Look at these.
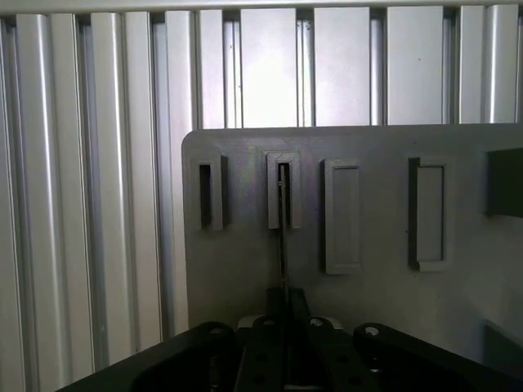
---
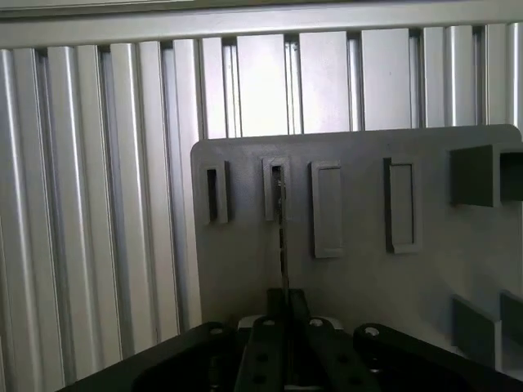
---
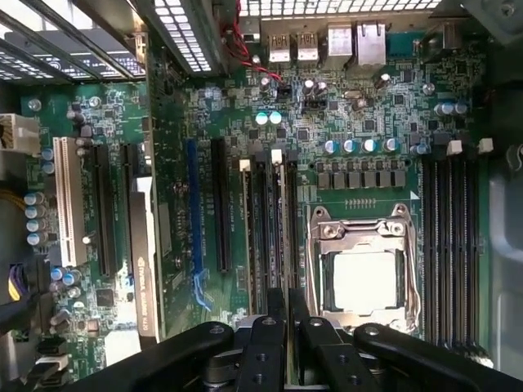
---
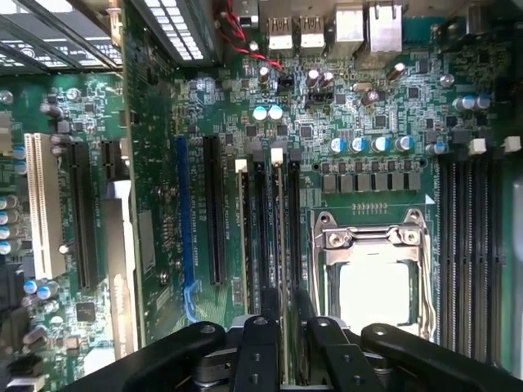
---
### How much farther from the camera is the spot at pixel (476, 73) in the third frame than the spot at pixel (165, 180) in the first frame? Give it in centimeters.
4

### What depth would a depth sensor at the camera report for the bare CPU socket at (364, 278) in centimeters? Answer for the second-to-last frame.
22

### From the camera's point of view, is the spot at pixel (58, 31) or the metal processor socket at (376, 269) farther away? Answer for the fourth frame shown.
metal processor socket at (376, 269)

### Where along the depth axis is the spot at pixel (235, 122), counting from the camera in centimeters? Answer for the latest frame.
20

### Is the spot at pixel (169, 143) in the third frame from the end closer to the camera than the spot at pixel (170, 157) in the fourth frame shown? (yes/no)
No.

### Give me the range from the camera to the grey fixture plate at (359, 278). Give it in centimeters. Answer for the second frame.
20

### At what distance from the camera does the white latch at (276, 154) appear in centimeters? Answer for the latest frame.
18

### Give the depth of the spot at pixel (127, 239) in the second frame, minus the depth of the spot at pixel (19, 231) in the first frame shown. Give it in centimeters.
3

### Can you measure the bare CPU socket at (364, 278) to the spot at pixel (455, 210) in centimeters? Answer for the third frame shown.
8

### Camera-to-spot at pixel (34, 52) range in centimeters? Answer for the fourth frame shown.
17

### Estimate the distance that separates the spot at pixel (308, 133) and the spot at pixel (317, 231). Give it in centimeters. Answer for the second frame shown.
6

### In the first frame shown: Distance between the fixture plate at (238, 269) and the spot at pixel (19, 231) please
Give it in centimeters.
13

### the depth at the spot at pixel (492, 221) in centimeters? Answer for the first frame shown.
17

